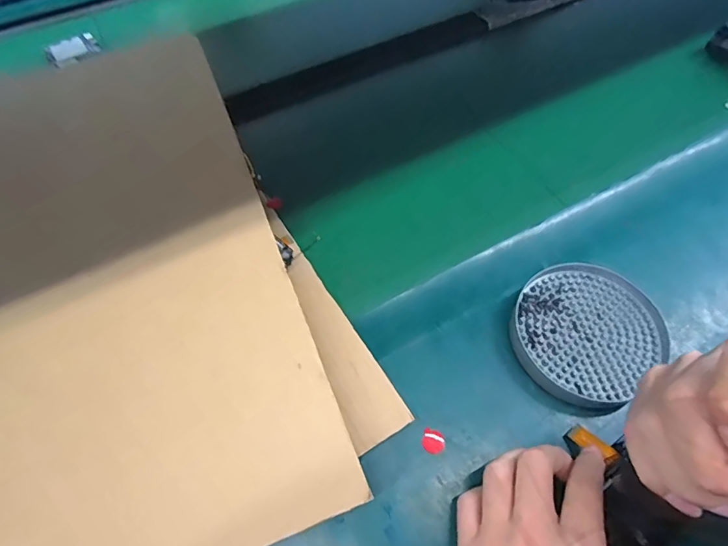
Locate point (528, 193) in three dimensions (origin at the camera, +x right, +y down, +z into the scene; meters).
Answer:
(0.170, -0.082, 0.470)

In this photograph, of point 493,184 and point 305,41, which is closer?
point 493,184

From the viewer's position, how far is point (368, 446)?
0.32 m

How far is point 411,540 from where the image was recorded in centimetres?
30.0

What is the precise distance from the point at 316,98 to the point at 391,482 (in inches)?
18.05

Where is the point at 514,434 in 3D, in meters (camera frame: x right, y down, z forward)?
(0.109, 0.117, 0.331)

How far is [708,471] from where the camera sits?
18.6 cm

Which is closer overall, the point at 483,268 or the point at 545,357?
the point at 545,357

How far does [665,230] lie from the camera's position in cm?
41.7

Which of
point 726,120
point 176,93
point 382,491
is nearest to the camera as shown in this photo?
point 382,491

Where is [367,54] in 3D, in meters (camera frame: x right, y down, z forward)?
(0.005, -0.284, 0.593)

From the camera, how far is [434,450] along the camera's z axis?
1.065ft

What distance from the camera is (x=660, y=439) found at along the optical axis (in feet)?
0.67

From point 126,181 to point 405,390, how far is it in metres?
0.30

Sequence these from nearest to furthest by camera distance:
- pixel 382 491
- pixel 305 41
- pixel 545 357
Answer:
pixel 382 491
pixel 545 357
pixel 305 41

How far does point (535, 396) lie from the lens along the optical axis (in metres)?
0.34

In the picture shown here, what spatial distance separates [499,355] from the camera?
0.36 meters

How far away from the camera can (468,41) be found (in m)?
0.62

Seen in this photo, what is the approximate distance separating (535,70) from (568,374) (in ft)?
1.62

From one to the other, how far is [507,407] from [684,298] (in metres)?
0.19

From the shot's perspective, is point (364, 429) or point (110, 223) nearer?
point (364, 429)

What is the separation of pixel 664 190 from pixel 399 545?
397 mm

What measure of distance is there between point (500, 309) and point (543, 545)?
0.18 m
